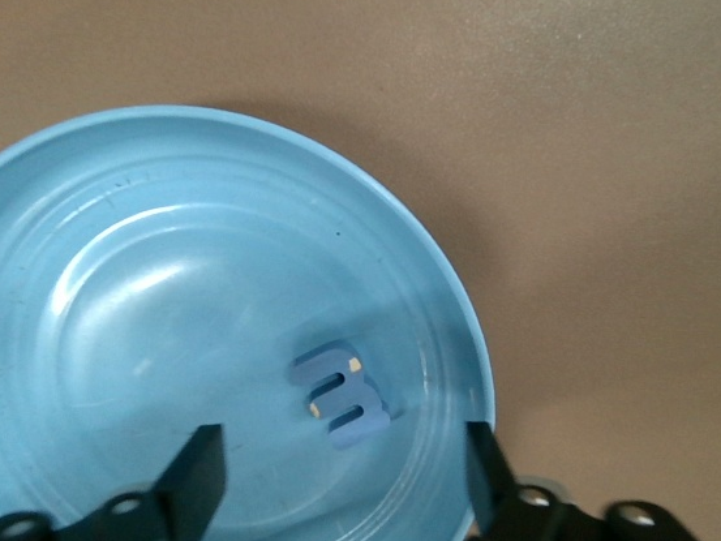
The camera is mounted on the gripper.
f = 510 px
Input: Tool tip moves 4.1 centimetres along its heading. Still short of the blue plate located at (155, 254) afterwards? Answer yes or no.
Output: No.
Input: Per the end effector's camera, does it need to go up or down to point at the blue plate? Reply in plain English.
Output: For the jaws to point directly at the blue plate, the camera frame direction is up.
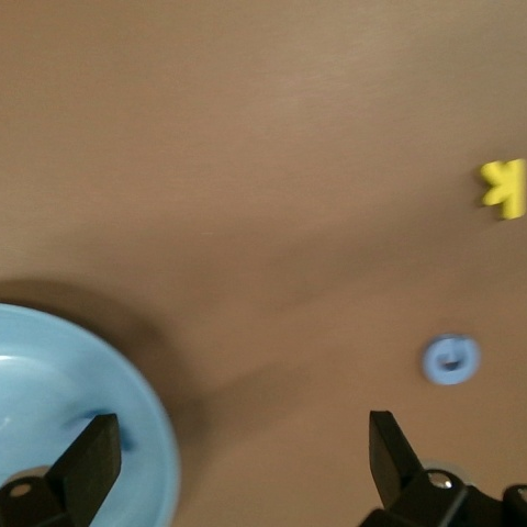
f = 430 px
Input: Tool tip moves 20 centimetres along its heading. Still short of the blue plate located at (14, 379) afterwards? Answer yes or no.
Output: No.
